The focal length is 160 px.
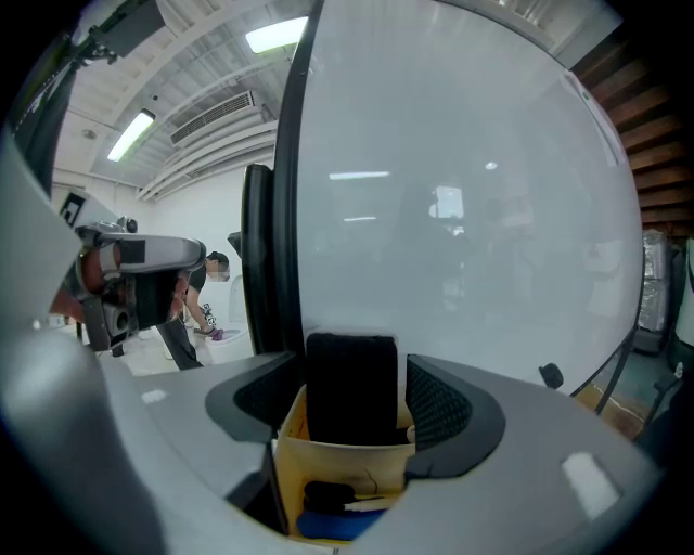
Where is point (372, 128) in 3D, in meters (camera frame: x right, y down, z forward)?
(0.021, -0.119, 0.107)

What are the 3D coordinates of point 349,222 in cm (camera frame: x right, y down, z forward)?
(0.2, -3.6, 11.3)

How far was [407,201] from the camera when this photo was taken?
0.11 m

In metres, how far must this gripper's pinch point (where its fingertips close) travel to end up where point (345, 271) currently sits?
0.06

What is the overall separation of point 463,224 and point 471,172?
0.166 feet

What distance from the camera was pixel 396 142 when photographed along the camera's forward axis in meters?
0.11

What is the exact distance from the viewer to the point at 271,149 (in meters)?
1.89

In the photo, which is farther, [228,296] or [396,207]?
[228,296]

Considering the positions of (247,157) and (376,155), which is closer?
(376,155)

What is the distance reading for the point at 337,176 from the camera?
0.362ft

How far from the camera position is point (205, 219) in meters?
2.13

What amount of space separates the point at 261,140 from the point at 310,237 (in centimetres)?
240.8

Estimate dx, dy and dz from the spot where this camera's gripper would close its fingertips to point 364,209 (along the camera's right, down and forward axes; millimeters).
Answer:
(20, -99, 6)

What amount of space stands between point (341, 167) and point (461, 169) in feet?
0.34

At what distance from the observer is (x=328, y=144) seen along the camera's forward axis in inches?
4.25

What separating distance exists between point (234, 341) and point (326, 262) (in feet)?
5.49

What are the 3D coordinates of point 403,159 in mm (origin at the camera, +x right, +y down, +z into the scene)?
(45, -89, 109)

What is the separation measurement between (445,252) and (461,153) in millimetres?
93

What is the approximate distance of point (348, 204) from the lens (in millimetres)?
112

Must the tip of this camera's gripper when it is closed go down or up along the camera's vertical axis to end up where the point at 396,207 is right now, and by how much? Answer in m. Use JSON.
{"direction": "up", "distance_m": 0.101}

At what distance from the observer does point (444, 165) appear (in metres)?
0.11

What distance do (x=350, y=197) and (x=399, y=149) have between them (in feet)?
0.19

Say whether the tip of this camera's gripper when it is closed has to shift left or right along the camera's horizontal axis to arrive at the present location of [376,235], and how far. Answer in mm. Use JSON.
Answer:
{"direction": "right", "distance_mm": 29}

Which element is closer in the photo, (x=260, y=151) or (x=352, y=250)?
(x=352, y=250)

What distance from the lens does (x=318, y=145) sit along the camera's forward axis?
0.11m
